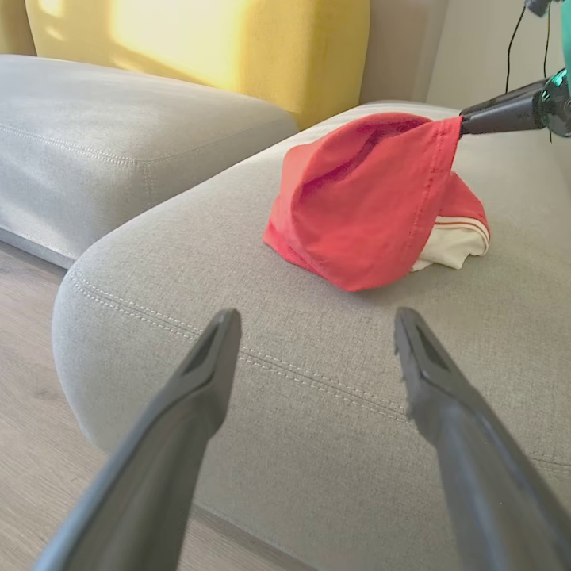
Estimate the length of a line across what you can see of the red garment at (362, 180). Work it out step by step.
True span ≈ 12.6 cm
Edge pixels: (348, 123), (388, 283)
Span in the image = √((388 − 348)² + (283 − 123)²) = 165 px
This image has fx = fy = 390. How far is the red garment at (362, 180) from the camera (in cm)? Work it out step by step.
Depth = focal length × true span / span in the image = 390 × 12.6 / 165 = 29.8 cm
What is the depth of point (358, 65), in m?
1.08
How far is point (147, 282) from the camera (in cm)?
34.6
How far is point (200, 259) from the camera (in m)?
0.36
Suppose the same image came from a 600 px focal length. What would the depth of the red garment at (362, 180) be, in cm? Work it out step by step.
Depth = focal length × true span / span in the image = 600 × 12.6 / 165 = 45.8 cm
